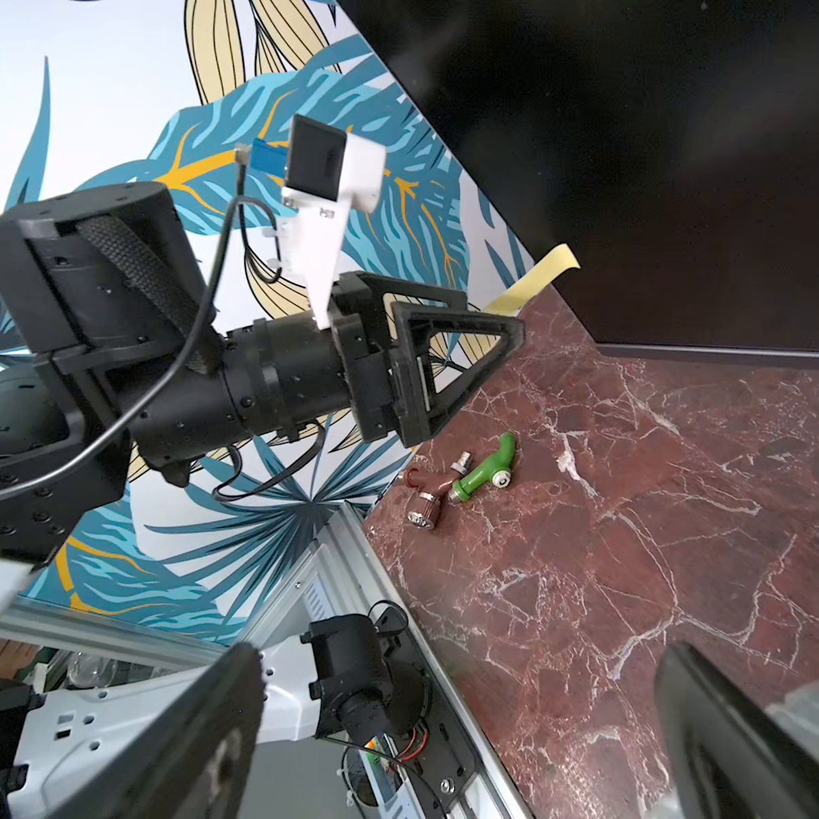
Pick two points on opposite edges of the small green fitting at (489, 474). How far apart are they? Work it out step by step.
Actual size ≈ 9.1 cm
Endpoints: (463, 501), (515, 449)
Apparent size = sqrt((515 - 463)^2 + (501 - 449)^2) = 74 px
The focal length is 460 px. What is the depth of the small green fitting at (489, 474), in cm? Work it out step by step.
Distance = focal length * actual size / apparent size = 460 * 9.1 / 74 = 56.6 cm
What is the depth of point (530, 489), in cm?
54.6
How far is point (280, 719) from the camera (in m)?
0.377
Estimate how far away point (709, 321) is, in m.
0.272
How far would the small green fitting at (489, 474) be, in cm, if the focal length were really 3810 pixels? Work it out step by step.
Distance = focal length * actual size / apparent size = 3810 * 9.1 / 74 = 468.5 cm
